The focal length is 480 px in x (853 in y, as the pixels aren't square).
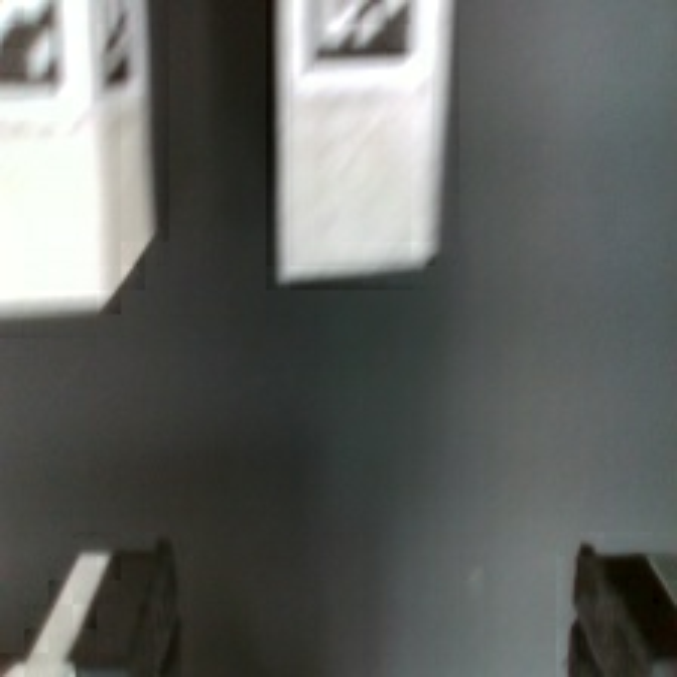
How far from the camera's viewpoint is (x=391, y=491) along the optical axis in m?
0.144

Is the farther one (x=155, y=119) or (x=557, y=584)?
(x=557, y=584)

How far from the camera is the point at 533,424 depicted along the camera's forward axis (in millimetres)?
145

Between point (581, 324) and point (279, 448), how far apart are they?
0.298ft

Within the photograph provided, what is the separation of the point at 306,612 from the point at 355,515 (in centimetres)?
2.3

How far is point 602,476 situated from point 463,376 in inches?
2.00

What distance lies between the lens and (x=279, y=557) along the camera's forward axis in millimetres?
141

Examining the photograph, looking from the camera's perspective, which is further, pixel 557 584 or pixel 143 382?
pixel 557 584

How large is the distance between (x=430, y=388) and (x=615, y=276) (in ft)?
0.186

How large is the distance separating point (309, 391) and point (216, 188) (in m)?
0.040

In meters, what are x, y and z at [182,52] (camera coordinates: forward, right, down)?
(0.117, -0.039, -0.039)

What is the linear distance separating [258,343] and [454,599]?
0.255ft

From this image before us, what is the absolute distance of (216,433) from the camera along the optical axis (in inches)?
5.27

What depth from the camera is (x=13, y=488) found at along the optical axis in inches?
5.14

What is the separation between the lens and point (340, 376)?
0.444 feet

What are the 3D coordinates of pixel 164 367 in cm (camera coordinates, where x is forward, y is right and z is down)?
(13.0, -4.8, 0.5)

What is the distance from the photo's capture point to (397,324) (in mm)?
135

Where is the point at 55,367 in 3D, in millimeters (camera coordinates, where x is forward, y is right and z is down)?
(127, -76, 5)

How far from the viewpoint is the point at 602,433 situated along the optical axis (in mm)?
148

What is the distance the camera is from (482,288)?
0.136 metres

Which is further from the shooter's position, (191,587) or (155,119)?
(191,587)
